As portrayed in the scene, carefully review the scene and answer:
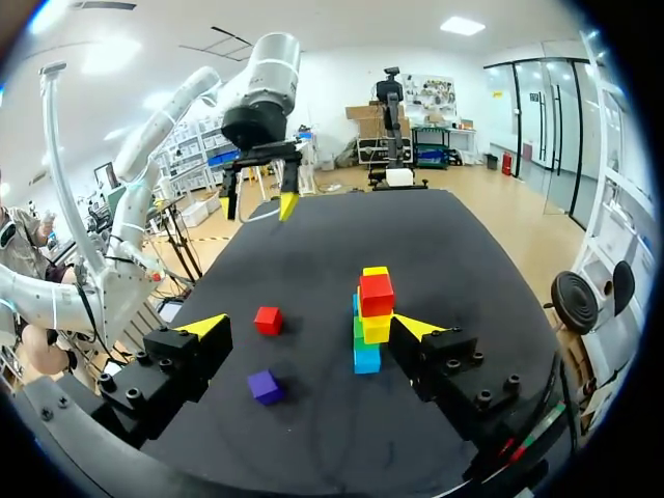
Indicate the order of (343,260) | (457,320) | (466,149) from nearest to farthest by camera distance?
(457,320), (343,260), (466,149)

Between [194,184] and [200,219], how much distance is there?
7.608 feet

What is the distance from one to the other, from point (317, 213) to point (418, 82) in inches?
173.68

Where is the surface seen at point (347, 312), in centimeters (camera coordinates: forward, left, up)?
(31.9, -4.4, -10.9)

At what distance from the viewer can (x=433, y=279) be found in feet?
1.118

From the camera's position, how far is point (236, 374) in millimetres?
245

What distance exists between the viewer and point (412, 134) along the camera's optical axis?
3.420 metres

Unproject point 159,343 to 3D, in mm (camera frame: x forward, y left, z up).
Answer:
(57, 57, -37)

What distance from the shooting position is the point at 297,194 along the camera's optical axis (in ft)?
0.975

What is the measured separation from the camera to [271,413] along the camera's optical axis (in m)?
0.195

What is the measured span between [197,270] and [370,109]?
3726 millimetres

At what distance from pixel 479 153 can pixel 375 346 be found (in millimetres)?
5251

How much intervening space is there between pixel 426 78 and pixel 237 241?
4703mm

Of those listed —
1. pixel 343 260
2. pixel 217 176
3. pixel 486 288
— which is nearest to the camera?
pixel 486 288

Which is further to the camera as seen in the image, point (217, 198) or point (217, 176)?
point (217, 176)

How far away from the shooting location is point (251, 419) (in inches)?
7.34

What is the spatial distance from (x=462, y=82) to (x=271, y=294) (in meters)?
5.155

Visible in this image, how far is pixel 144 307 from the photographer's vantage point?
19.57 inches

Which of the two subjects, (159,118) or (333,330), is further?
(159,118)

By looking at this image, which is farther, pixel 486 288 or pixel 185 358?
pixel 486 288

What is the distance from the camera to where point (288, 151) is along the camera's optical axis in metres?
0.290

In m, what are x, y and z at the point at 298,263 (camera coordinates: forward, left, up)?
(0.445, 0.040, -0.045)

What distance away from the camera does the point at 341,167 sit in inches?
160.43
